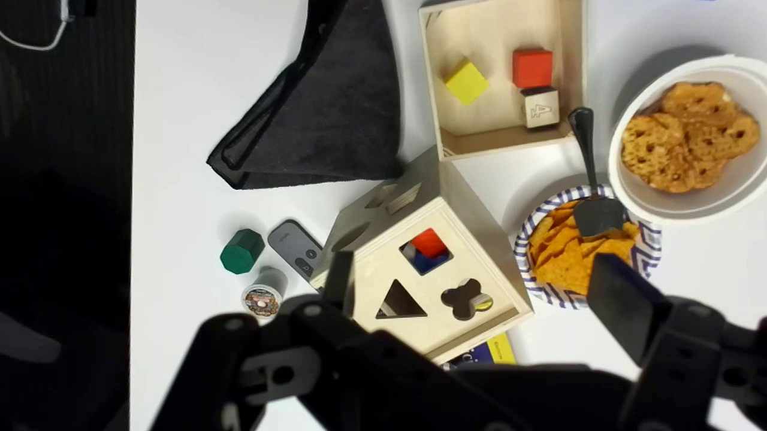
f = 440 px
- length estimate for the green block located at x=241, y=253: 2.1 inches
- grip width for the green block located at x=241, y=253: 1.4 inches
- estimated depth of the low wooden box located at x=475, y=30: 16.1 inches
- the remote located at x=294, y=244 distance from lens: 20.6 inches
